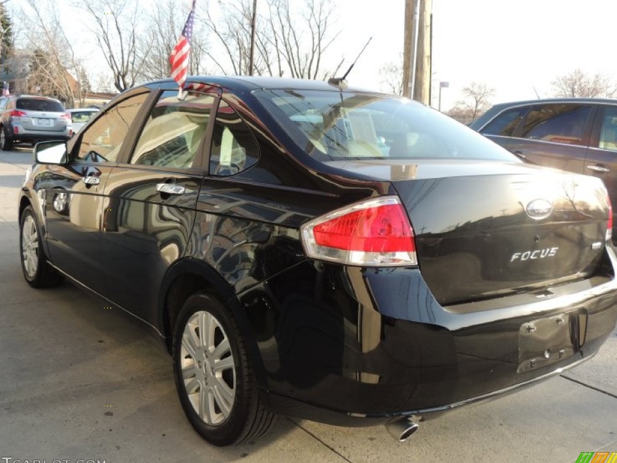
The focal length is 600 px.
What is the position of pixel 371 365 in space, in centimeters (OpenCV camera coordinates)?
(22, 47, 212)

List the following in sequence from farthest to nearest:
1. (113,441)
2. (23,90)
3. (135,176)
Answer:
(23,90) > (135,176) > (113,441)

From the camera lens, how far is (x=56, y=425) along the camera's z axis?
9.59 feet

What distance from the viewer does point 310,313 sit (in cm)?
220

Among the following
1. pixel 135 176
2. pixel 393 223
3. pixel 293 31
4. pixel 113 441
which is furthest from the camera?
pixel 293 31

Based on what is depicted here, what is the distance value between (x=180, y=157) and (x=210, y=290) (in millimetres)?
839

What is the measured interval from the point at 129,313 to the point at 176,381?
64cm

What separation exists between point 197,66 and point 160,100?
46300 mm

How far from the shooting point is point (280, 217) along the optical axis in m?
2.37

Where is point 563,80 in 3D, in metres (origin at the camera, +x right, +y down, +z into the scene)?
(19.52, -11.58, 45.99)

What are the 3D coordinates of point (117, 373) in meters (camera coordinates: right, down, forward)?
(-1.12, 0.83, 3.53)

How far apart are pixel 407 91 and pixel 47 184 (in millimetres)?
5993

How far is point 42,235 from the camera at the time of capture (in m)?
4.61

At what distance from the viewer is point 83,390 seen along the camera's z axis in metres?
3.31

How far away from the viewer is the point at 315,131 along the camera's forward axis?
9.10ft

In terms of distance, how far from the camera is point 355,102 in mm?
3307

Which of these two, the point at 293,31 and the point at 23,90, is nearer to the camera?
the point at 293,31

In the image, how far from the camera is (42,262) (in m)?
4.83

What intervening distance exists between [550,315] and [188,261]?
5.21 feet

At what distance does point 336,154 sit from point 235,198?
48cm

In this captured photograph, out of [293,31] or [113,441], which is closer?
[113,441]

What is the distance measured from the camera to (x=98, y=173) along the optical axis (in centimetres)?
378

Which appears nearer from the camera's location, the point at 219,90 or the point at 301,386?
the point at 301,386
